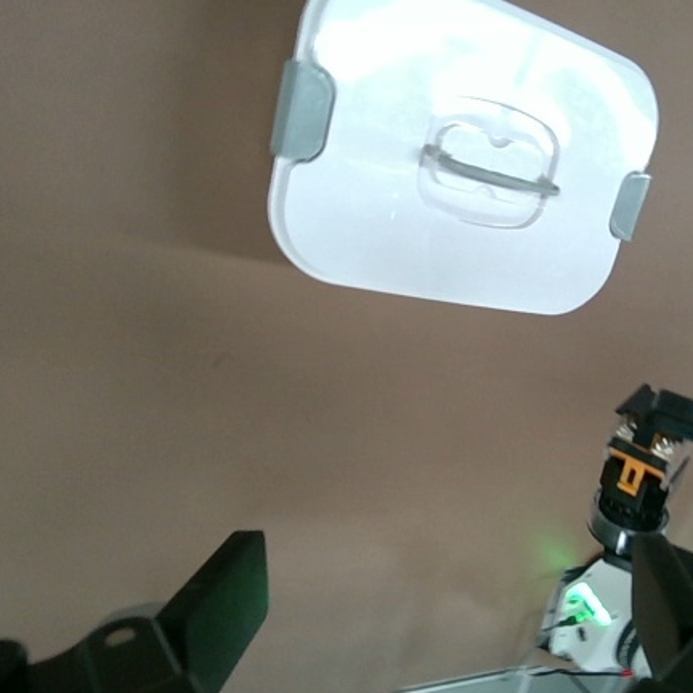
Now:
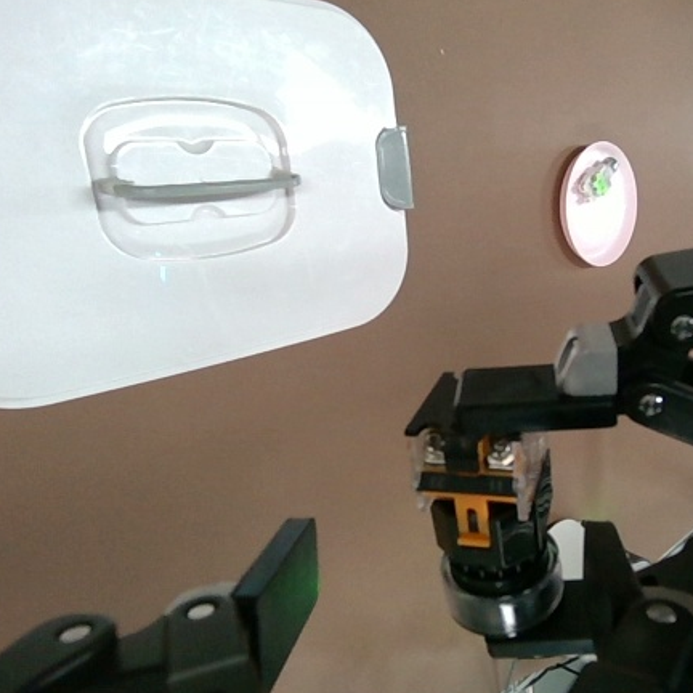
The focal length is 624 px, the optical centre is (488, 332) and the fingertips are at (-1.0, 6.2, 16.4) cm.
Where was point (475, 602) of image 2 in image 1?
[607, 524]
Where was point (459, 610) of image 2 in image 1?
[594, 523]
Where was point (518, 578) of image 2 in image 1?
[640, 522]
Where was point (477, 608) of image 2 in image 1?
[607, 528]
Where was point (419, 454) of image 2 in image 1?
[616, 425]
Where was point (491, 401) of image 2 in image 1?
[674, 415]
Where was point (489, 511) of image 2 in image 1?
[643, 475]
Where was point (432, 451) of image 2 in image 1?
[625, 427]
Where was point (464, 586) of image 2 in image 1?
[604, 512]
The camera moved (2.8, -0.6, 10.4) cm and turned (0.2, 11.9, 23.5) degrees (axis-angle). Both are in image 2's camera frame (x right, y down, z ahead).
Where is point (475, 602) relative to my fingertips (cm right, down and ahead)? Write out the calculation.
Match in image 1: (607, 524)
Lens distortion: small
Corrected for the turn = (607, 524) rotated by (-0.2, -11.9, -23.5) degrees = (544, 485)
Disparity in y = 485 − 602 = -117 px
Pixels from centre = 485 − 332 = 153 px
Depth = (focal length × move down − pixels from centre × move ahead) / disparity = (624 × (-0.6) − 153 × 10.4) / (-117) = (-374.4 − 1591.2) / (-117) = -1965.6 / (-117) = 16.8 cm
Right of the camera = (x − centre x) × depth / focal length = (475 − 488) × 16.8 / 624 = -0.4 cm
Down from the camera = (y − centre y) × depth / focal length = (602 − 332) × 16.8 / 624 = 7.3 cm
From the fingertips = (right, down, depth) − fingertips = (-0.4, 7.3, 16.8) − (-1.0, 6.2, 16.4) = (0.6, 1.1, 0.4) cm
Between the fingers? maybe
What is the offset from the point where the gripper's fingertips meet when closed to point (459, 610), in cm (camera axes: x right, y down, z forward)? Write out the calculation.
Match in image 1: (594, 523)
Lens distortion: small
Corrected for the turn = (594, 523) rotated by (-0.2, -11.9, -23.5) degrees = (533, 490)
Disparity in y = 490 − 610 = -120 px
Pixels from centre = 490 − 332 = 158 px
Depth = (focal length × move down − pixels from centre × move ahead) / disparity = (624 × (-0.6) − 158 × 10.4) / (-120) = (-374.4 − 1643.2) / (-120) = -2017.6 / (-120) = 16.8 cm
Right of the camera = (x − centre x) × depth / focal length = (459 − 488) × 16.8 / 624 = -0.8 cm
Down from the camera = (y − centre y) × depth / focal length = (610 − 332) × 16.8 / 624 = 7.5 cm
From the fingertips = (right, down, depth) − fingertips = (-0.8, 7.5, 16.8) − (-1.0, 6.2, 16.4) = (0.2, 1.3, 0.4) cm
Between the fingers? maybe
